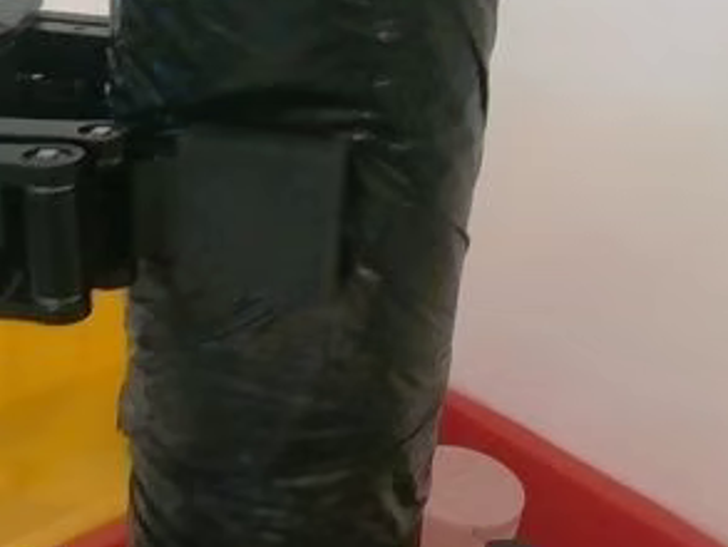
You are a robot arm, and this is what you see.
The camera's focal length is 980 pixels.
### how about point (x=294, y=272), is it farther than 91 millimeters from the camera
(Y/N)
Y

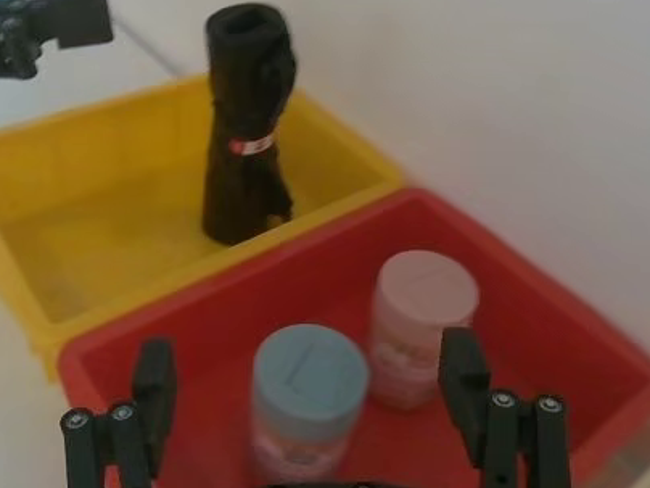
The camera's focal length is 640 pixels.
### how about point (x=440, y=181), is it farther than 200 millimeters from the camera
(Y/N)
Y

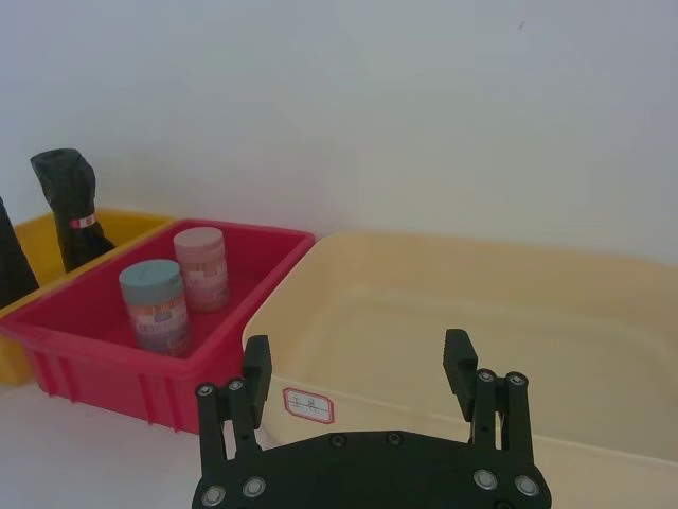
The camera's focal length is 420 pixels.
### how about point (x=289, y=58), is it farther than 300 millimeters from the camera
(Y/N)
Y

